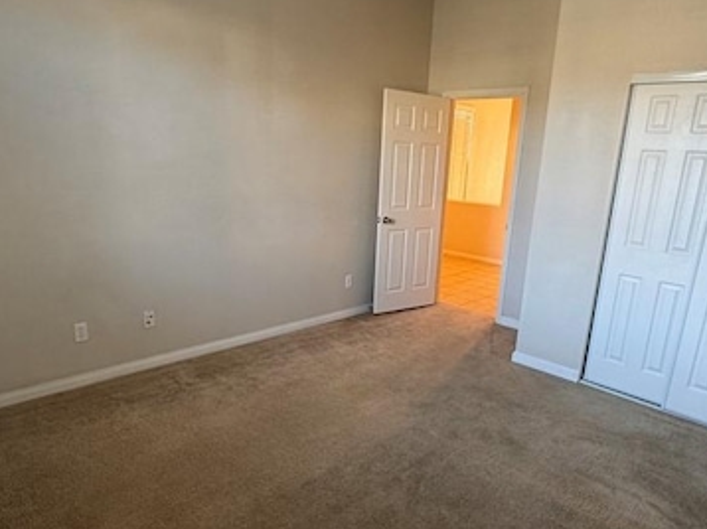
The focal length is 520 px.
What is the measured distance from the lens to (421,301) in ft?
17.3

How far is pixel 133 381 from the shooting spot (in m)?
3.36

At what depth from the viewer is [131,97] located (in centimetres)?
324

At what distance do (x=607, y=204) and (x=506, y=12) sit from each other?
7.22 ft

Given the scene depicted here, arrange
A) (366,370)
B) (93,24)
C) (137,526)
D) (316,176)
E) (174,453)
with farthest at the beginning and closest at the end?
(316,176)
(366,370)
(93,24)
(174,453)
(137,526)

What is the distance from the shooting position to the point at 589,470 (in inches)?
96.7

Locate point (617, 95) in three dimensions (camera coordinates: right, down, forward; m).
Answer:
(1.66, -1.04, 3.19)

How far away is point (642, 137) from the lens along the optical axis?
10.2 ft

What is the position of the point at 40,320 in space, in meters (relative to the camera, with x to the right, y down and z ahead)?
(-1.77, 0.34, 3.08)

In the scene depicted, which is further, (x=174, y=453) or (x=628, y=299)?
(x=628, y=299)

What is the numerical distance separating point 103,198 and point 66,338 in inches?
34.1

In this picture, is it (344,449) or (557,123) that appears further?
(557,123)

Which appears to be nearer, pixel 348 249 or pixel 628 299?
pixel 628 299

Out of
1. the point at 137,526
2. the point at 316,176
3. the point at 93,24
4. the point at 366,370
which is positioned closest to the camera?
the point at 137,526

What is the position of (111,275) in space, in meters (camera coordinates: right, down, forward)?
(-1.48, 0.08, 3.32)

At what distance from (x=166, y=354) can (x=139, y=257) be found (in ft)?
2.36

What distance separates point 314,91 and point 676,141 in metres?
2.59

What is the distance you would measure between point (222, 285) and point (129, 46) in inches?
63.9

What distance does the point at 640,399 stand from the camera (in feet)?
10.6

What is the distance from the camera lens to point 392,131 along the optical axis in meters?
4.61

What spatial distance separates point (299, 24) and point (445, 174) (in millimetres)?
1959

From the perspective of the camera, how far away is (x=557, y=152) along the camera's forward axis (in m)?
3.48

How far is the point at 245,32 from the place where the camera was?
3708 mm
